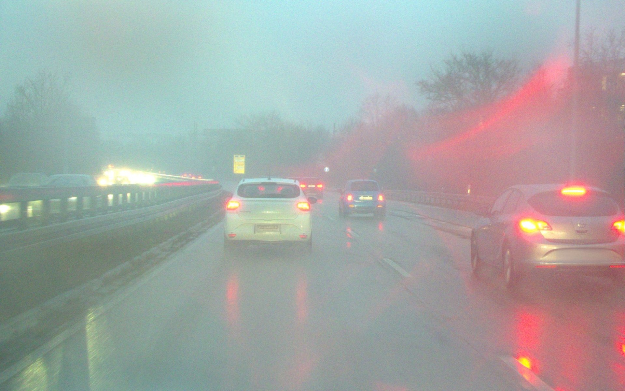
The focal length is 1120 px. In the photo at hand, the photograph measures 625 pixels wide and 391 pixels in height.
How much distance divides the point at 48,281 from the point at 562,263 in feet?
21.8

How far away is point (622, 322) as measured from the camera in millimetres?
14108

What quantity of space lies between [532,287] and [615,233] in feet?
4.09

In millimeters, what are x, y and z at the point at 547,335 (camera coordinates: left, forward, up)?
(-2999, 14128, -1803)

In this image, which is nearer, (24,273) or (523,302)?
(523,302)

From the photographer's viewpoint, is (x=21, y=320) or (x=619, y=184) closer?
(x=21, y=320)

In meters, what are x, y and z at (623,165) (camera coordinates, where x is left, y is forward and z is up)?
(-3.97, 14.14, 0.33)

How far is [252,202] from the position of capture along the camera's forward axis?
67.3 feet

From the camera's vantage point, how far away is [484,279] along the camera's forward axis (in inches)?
564

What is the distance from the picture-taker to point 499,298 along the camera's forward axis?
47.4 ft

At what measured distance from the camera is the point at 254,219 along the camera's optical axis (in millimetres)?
20573

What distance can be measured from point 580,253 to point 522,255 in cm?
73

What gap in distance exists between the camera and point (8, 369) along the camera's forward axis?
29.5 ft

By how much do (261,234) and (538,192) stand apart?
7215 mm

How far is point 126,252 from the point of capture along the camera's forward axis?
68.0 feet

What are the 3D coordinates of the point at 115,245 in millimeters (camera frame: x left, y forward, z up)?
(3855, 22040, -1063)

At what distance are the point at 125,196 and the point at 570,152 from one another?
11793mm

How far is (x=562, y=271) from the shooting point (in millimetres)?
14117

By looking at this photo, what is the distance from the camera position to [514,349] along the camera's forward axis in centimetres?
1420

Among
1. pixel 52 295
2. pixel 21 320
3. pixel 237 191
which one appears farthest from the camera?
pixel 237 191

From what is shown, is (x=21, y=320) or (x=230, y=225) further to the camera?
(x=230, y=225)

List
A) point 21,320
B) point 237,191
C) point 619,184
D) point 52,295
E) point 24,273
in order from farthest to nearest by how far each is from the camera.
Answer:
point 237,191
point 24,273
point 619,184
point 52,295
point 21,320

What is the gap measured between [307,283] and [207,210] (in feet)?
7.42
